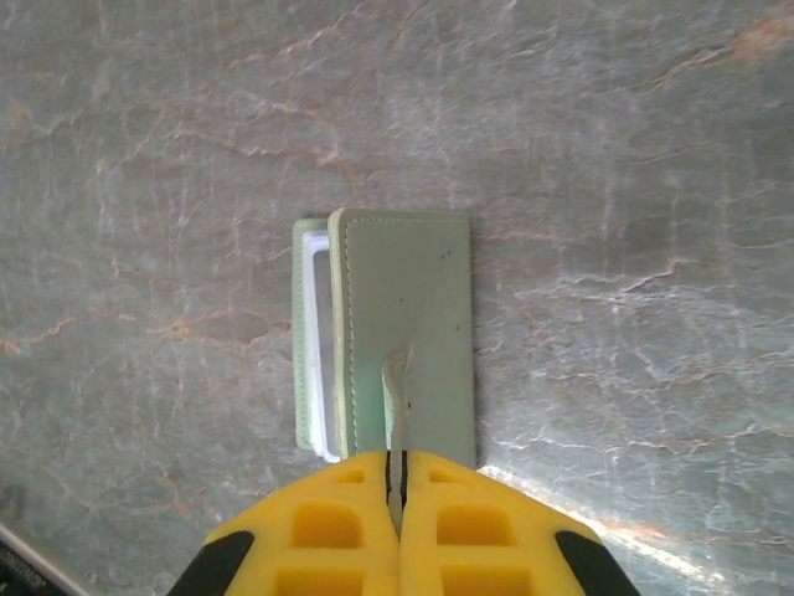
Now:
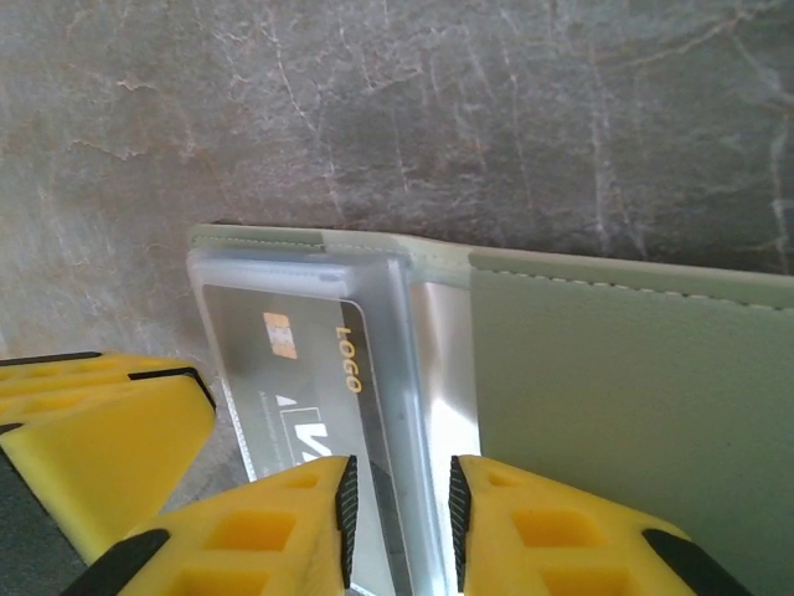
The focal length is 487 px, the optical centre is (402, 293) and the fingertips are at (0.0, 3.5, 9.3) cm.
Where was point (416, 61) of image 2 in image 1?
[527, 141]
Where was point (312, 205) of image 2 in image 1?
[430, 203]
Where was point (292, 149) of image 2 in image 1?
[427, 170]
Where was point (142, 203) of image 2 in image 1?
[252, 187]
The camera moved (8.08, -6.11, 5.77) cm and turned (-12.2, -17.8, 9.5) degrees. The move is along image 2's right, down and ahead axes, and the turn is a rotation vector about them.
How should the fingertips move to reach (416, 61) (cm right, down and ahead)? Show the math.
In image 1: (527, 141)
Lens distortion: small
Corrected for the turn = (527, 141) rotated by (12.2, 17.8, -9.5) degrees = (688, -55)
Shift in x = 688 - 416 = 272 px
Pixels from centre = 688 - 402 = 286 px
Depth = (focal length * move right - pixels from centre * move ahead) / shift = (487 * 8.08 - 286 * 5.77) / 272 = (3934.96 - 1650.22) / 272 = 2284.74 / 272 = 8.4 cm
Right of the camera = (x - centre x) * depth / focal length = (416 - 402) * 8.4 / 487 = 0.2 cm
Down from the camera = (y - centre y) * depth / focal length = (61 - 293) * 8.4 / 487 = -4.0 cm
From the fingertips = (right, down, depth) - fingertips = (0.2, -4.0, 8.4) - (0.0, 3.5, 9.3) = (0.2, -7.5, -0.9) cm
Is that point where the fingertips would close? no
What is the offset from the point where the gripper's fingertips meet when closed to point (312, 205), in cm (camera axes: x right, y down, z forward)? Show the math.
In image 1: (430, 203)
Lens distortion: small
Corrected for the turn = (430, 203) rotated by (12.2, 17.8, -9.5) degrees = (570, 61)
Shift in x = 570 - 312 = 258 px
Pixels from centre = 570 - 402 = 168 px
Depth = (focal length * move right - pixels from centre * move ahead) / shift = (487 * 8.08 - 168 * 5.77) / 258 = (3934.96 - 969.36) / 258 = 2965.6 / 258 = 11.5 cm
Right of the camera = (x - centre x) * depth / focal length = (312 - 402) * 11.5 / 487 = -2.1 cm
Down from the camera = (y - centre y) * depth / focal length = (205 - 293) * 11.5 / 487 = -2.1 cm
From the fingertips = (right, down, depth) - fingertips = (-2.1, -2.1, 11.5) - (0.0, 3.5, 9.3) = (-2.1, -5.6, 2.2) cm
Is that point where the fingertips would close? no
